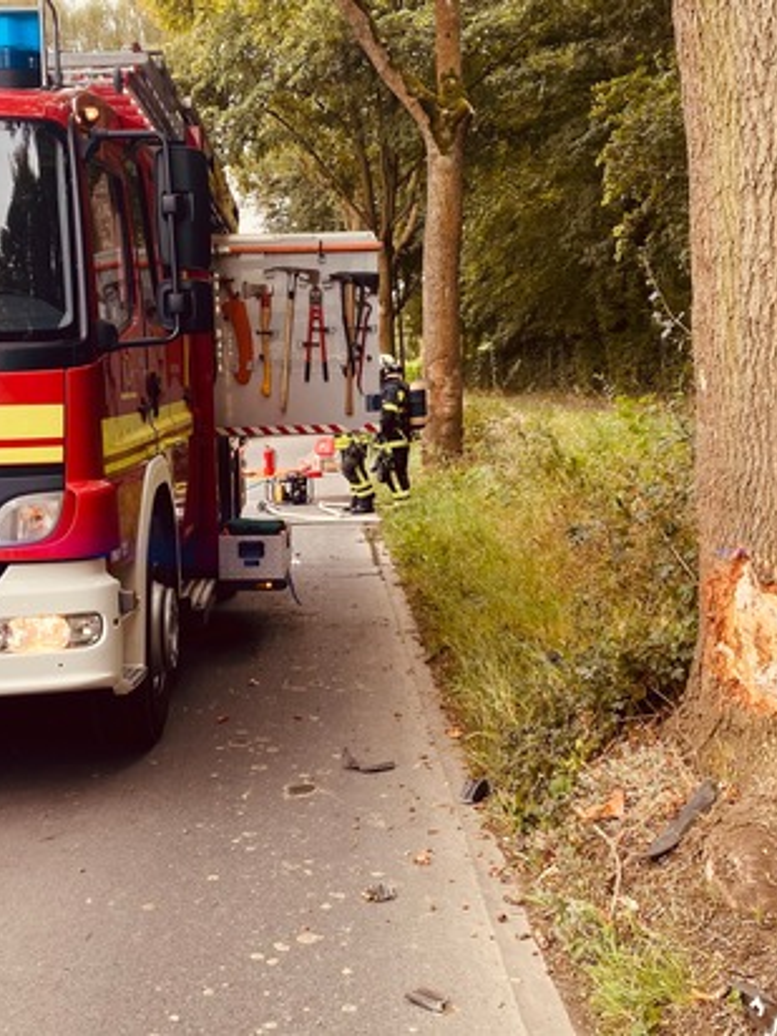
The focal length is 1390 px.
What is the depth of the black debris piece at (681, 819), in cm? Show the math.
Opposite edges: (716, 783), (650, 862)
Actual size ≈ 30.2 cm
Apparent size = sqrt((716 - 650)^2 + (862 - 783)^2) = 103 px
Depth = focal length * actual size / apparent size = 1390 * 30.2 / 103 = 407.6 cm
